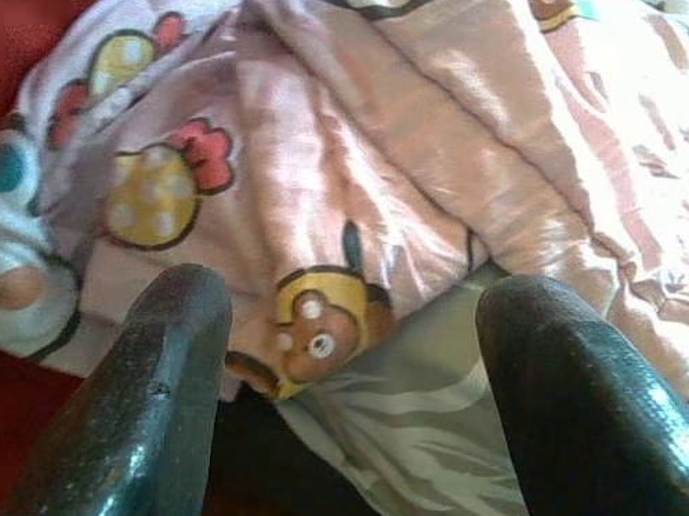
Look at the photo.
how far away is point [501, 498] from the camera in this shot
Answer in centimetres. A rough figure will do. 37cm
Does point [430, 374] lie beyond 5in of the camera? yes
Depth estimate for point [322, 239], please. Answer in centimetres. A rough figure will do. 30cm
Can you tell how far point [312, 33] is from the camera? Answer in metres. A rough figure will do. 0.35m
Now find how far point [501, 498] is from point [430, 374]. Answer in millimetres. 108mm
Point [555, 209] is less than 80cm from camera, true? yes
